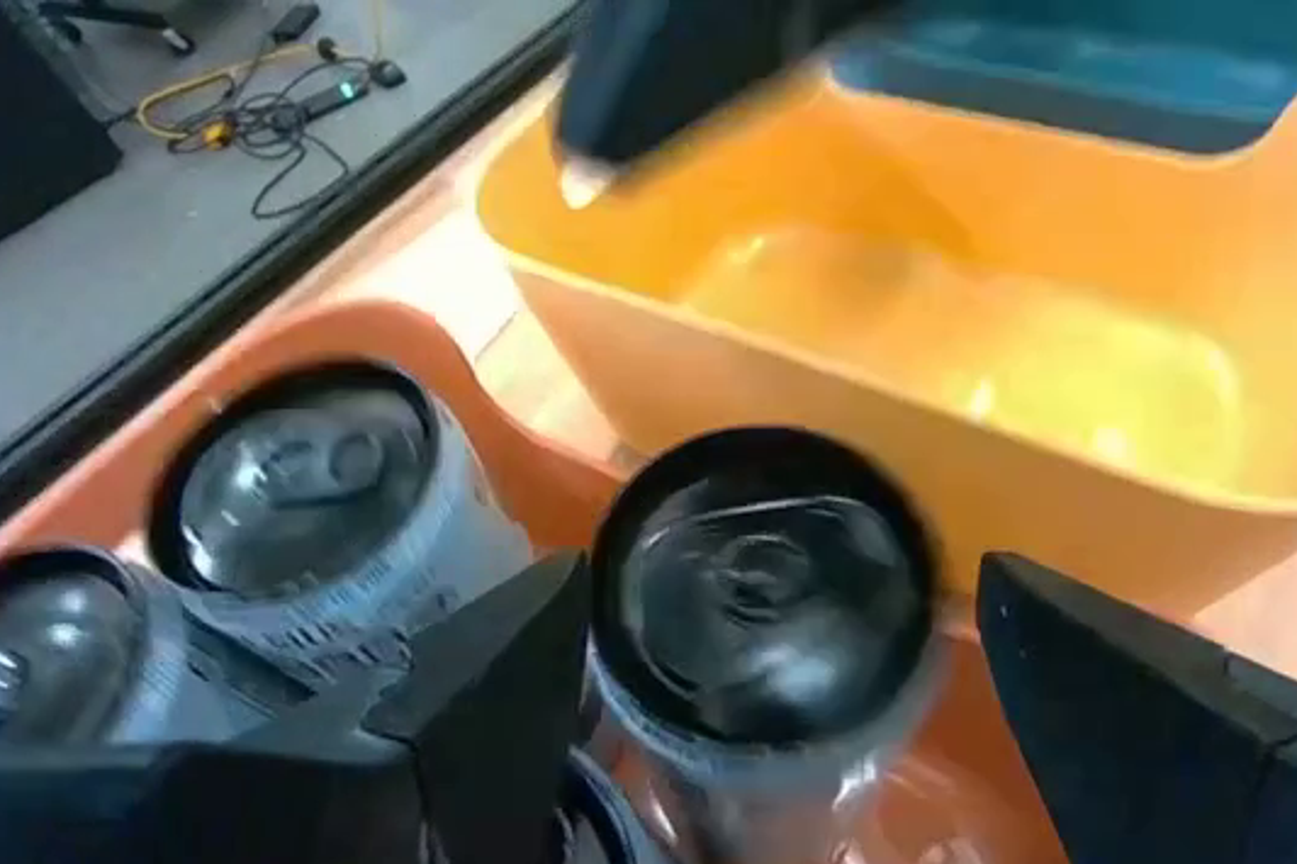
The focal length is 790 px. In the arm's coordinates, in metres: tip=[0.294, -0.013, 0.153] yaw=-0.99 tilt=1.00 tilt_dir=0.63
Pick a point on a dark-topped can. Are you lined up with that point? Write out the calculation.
Dark-topped can: pixel (760, 597)
Going straight down, the gripper lands at: (788, 608)
Error right in the image ≈ -0.003 m
Error up in the image ≈ 0.002 m
Image right, in the arm's axes = (cos(yaw), sin(yaw)) = (cos(-0.99), sin(-0.99)) = (0.549, -0.836)
Image up, in the arm's axes = (-sin(yaw), cos(yaw)) = (0.836, 0.549)
Move = error right × image right + error up × image up = -0.003 × (0.549, -0.836) + 0.002 × (0.836, 0.549) = (0.000, 0.004) m
Target = tip + move = (0.294, -0.013) + (0.000, 0.004) = (0.294, -0.009) m
Distance to move = √(0.000² + 0.004²) = 0.004 m
Lined up (within 0.02 m)? 0.004 < 0.02, so yes
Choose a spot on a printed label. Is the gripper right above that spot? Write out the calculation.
Printed label: pixel (422, 585)
Going straight down, the gripper lands at: (788, 608)
Error right in the image ≈ -0.064 m
Error up in the image ≈ 0.015 m
Image right, in the arm's axes = (cos(yaw), sin(yaw)) = (cos(-0.99), sin(-0.99)) = (0.549, -0.836)
Image up, in the arm's axes = (-sin(yaw), cos(yaw)) = (0.836, 0.549)
Move = error right × image right + error up × image up = -0.064 × (0.549, -0.836) + 0.015 × (0.836, 0.549) = (-0.023, 0.062) m
Target = tip + move = (0.294, -0.013) + (-0.023, 0.062) = (0.271, 0.049) m
Distance to move = √((-0.023)² + 0.062²) = 0.066 m
Lined up (within 0.02 m)? 0.066 ≥ 0.02, so no
